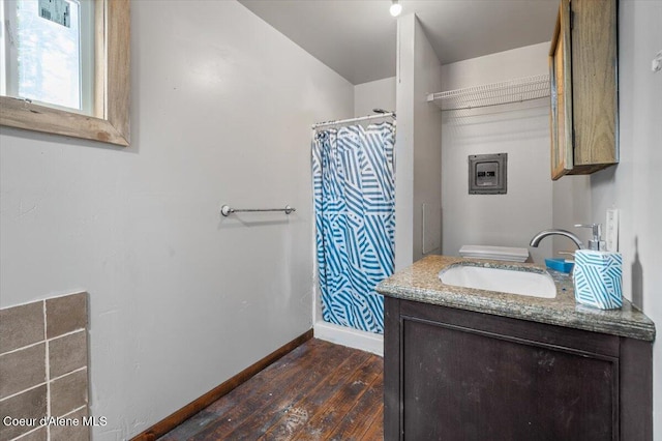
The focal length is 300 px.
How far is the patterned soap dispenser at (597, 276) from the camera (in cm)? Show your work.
Opposite edges: (597, 250), (597, 309)
Physical size ≈ 15.8 cm
Size in the image = 309 - 250 = 59 px
Distance from the camera = focal length · physical size / size in the image = 300 · 15.8 / 59 = 80.3 cm
